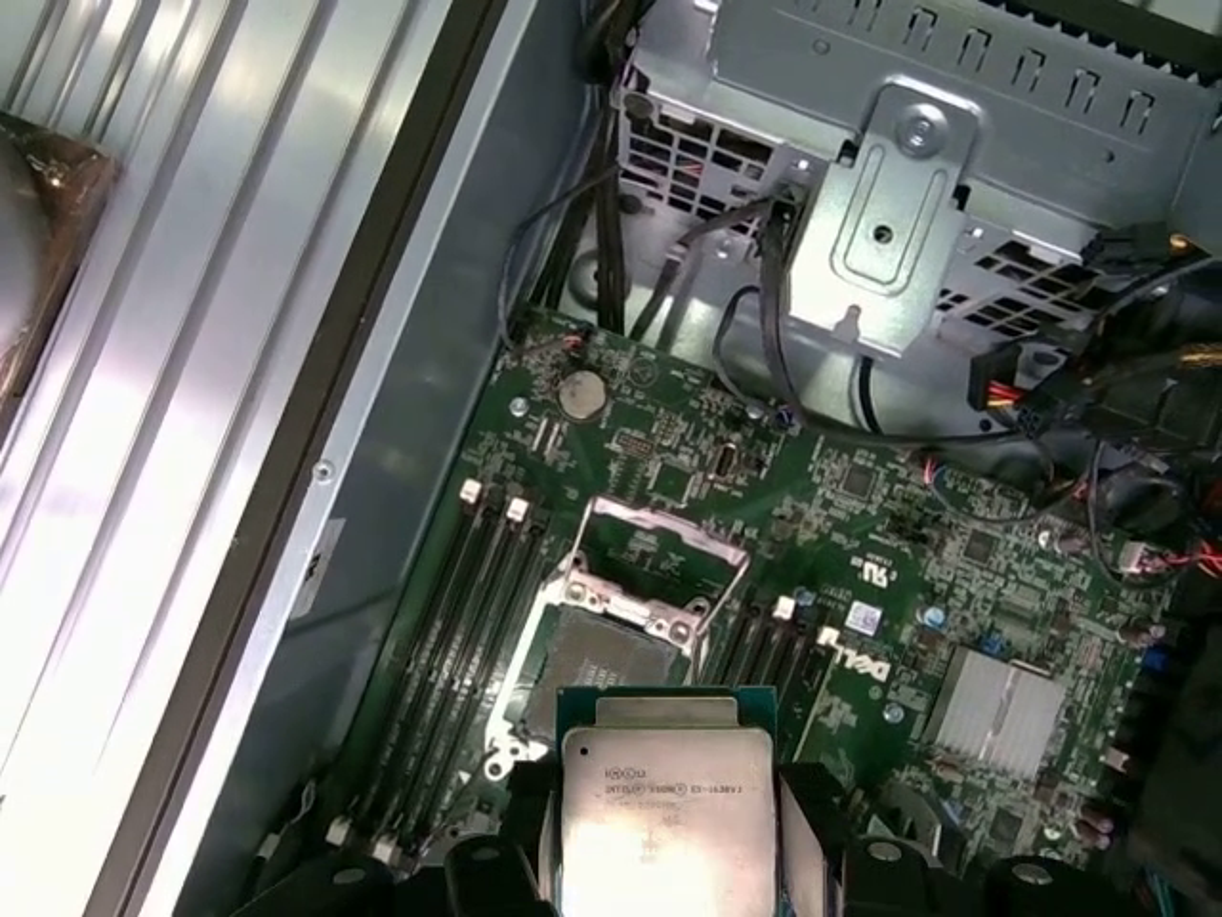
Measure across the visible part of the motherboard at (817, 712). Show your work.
Physical span ≈ 31.0 cm
Opposite edges: (414, 560), (1105, 821)
Span in the image = √((1105 − 414)² + (821 − 560)²) = 739 px
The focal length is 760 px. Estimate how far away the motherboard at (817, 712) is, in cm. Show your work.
Distance = focal length × physical span ÷ span in the image = 760 × 31.0 ÷ 739 = 31.9 cm
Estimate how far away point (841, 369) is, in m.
0.338
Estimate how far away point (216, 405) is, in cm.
34.7
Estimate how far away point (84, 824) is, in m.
0.338
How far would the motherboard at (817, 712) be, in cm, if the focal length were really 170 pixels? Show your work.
Distance = focal length × physical span ÷ span in the image = 170 × 31.0 ÷ 739 = 7.1 cm
